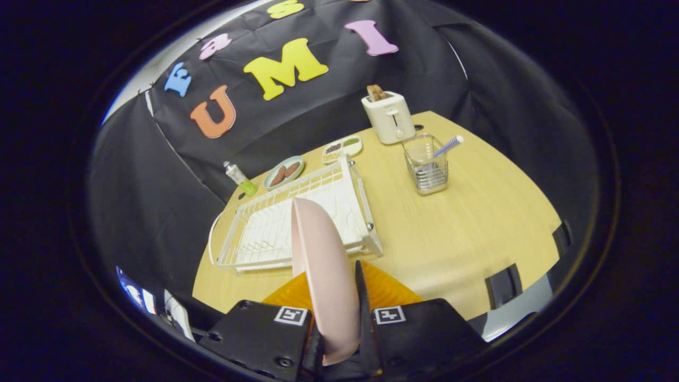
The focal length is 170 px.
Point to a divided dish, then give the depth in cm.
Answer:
[342, 148], 65.0 cm

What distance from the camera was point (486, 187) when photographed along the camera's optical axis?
0.278 m

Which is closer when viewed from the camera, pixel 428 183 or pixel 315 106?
pixel 428 183

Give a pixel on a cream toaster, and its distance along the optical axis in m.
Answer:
(389, 116), 0.447 m

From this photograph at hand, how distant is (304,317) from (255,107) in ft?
3.112

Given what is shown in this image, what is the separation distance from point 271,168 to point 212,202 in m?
0.528

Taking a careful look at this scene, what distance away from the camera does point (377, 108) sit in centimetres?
43.7

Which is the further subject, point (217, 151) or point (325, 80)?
point (217, 151)

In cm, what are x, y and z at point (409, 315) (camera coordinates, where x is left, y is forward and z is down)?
(-3.2, 5.8, 6.8)

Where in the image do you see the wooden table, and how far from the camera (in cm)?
(456,233), 24.6 cm

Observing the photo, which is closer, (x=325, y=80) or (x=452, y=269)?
(x=452, y=269)

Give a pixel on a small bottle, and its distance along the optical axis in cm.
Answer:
(240, 179), 63.9 cm

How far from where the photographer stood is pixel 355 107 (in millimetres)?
719

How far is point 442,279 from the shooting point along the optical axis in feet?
0.656

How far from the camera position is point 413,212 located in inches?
12.54

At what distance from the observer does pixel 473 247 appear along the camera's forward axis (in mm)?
211

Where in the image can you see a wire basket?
(426,164)

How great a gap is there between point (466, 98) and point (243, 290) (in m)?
1.366

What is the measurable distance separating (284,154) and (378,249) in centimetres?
80.7

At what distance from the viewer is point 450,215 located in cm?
27.7

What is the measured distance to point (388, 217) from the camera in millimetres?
336

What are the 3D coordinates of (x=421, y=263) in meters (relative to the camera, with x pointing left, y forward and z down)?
(-0.126, 0.236, 0.127)

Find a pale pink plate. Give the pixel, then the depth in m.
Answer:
[323, 265], 0.092 m
